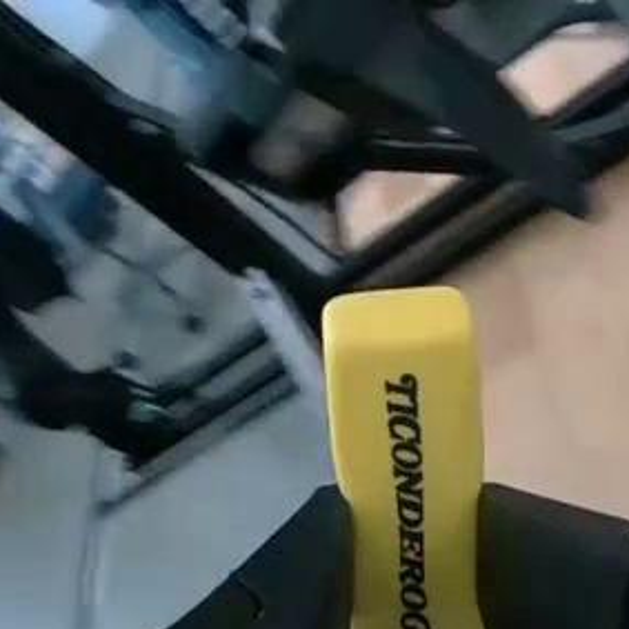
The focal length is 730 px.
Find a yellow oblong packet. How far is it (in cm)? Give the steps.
Position in the image: (407, 501)
Opposite edges: (346, 503), (479, 494)
Size in the image = √((479 − 346)² + (503 − 494)²) = 133 px
Real size ≈ 1.8 cm
Depth = focal length × real size ÷ size in the image = 730 × 1.8 ÷ 133 = 9.9 cm
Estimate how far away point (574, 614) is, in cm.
7.0
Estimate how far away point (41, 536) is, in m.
2.749
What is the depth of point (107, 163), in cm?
46.5
